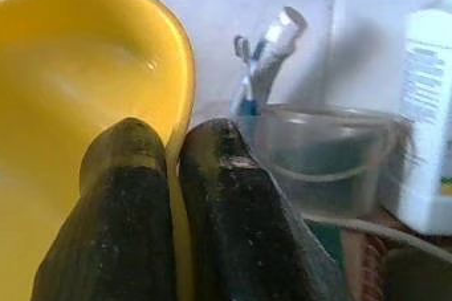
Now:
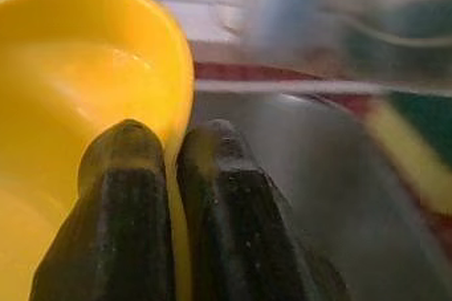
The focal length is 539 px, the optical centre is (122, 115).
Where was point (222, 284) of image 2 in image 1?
on the gripper
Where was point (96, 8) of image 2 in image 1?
moved
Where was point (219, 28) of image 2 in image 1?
hidden
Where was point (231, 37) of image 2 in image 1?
hidden
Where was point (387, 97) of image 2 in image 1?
hidden
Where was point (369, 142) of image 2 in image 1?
hidden
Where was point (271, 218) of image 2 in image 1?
on the gripper
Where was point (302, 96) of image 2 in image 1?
hidden
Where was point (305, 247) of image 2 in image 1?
on the gripper
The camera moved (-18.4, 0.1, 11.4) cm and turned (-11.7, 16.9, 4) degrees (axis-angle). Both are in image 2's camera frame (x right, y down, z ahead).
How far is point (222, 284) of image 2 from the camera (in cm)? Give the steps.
Same point in image 1: it moves with the camera, so can't triangulate
Depth by eye ≈ 6.2 cm
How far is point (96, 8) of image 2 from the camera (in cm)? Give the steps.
Same point in image 1: it moved, so can't triangulate
Depth by eye ≈ 12.6 cm
